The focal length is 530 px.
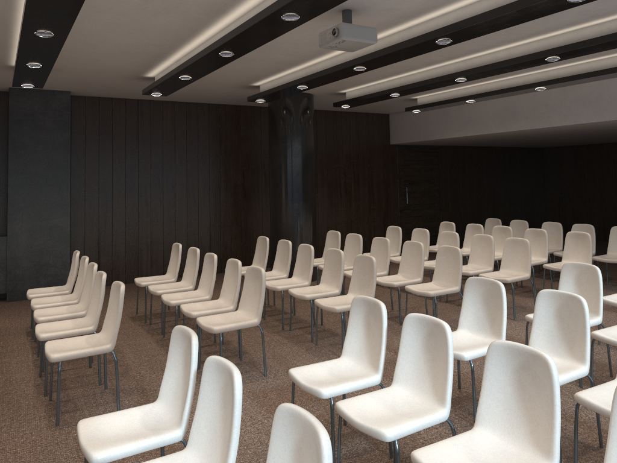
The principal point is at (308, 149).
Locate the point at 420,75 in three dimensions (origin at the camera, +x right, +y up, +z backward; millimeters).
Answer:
(1558, 1042, -7359)

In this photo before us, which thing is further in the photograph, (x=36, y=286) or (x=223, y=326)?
(x=36, y=286)

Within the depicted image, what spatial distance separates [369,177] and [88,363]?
301 inches

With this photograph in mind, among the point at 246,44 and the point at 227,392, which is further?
the point at 246,44

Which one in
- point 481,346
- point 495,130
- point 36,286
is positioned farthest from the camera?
point 495,130

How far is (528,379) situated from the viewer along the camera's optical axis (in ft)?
7.90

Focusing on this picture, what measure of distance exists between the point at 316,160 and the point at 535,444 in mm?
8783

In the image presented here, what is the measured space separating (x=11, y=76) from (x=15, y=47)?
1.72 m

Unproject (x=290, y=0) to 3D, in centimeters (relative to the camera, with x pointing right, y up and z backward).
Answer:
(-12, 104, -367)

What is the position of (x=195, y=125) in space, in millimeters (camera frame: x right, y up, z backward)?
(-2075, 455, -9700)

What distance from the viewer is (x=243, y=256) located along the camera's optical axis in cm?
1002

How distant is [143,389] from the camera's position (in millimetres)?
4323

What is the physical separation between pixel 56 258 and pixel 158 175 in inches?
83.4

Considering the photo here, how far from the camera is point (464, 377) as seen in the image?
4.44 meters

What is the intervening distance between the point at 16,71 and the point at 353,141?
281 inches

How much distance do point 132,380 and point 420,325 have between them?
280 centimetres

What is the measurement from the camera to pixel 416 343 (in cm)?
304

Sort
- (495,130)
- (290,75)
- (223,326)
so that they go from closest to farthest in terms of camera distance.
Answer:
1. (223,326)
2. (290,75)
3. (495,130)

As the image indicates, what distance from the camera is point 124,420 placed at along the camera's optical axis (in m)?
2.72

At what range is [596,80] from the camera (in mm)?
7006

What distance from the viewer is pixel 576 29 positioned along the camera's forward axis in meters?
5.37

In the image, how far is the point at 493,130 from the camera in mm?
9522

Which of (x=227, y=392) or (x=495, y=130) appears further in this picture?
(x=495, y=130)
